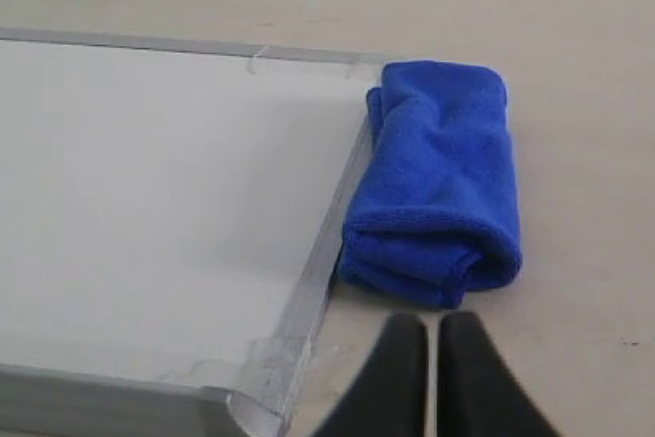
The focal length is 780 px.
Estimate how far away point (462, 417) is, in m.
0.09
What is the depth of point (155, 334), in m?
0.34
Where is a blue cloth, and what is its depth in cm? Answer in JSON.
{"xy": [434, 179], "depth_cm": 37.5}
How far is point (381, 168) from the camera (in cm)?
37.6
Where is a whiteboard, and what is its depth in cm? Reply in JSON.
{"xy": [113, 182], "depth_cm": 42.6}
